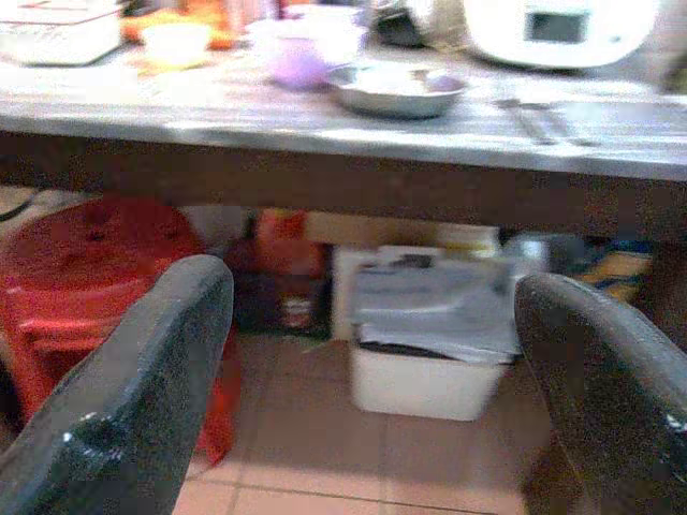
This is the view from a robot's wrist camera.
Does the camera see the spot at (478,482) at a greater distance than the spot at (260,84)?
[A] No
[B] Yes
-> B
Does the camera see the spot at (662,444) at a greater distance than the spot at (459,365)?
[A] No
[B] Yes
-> A
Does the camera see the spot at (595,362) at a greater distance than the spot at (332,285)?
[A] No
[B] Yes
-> A
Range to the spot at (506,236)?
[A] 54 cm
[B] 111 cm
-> B
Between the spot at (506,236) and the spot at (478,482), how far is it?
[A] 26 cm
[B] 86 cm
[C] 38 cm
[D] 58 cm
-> D
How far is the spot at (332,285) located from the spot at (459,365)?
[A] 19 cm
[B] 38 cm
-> B
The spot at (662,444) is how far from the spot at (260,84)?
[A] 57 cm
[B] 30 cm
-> A
